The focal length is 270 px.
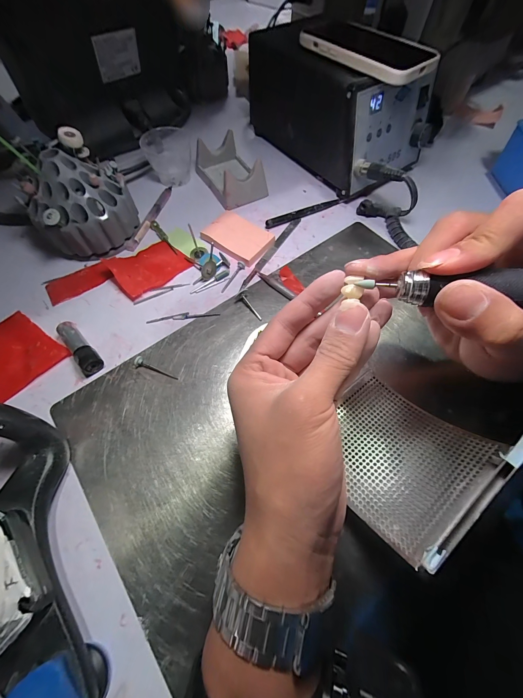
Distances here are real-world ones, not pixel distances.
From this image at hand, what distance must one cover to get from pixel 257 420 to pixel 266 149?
0.472 meters

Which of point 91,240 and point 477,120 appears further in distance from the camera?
point 477,120

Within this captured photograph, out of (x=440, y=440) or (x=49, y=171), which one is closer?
(x=440, y=440)

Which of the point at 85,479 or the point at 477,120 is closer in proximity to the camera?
the point at 85,479

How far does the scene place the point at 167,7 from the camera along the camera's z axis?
39.7cm

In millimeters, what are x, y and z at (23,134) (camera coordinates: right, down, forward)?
(-402, -362, 451)

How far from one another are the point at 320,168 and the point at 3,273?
1.369 ft

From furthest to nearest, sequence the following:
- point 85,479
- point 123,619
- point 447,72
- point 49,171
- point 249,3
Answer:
point 249,3, point 447,72, point 49,171, point 85,479, point 123,619

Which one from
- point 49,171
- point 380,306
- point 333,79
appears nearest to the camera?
point 380,306

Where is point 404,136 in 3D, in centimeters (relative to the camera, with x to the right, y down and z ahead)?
(19.0, -28.1, 35.4)

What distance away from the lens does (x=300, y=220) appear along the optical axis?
346 millimetres

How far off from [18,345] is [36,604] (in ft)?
0.703

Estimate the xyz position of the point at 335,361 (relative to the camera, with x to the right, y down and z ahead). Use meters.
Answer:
(0.037, 0.006, 0.133)

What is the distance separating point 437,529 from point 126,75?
61.6cm

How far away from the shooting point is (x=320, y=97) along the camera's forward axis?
1.058 ft

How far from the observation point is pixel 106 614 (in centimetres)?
17.5

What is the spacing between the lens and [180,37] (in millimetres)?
428

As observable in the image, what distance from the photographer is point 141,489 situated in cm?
20.6

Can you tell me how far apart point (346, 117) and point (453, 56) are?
0.359 m

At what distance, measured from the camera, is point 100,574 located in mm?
184

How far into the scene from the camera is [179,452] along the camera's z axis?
219 millimetres

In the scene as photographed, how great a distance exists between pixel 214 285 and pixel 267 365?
0.568 feet

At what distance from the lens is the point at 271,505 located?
0.116 meters
